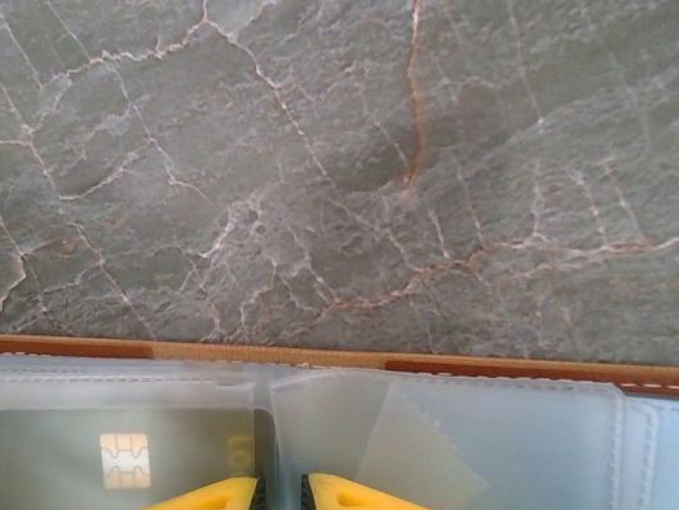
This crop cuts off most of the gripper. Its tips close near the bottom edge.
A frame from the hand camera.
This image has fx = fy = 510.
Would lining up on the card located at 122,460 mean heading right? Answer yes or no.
No.
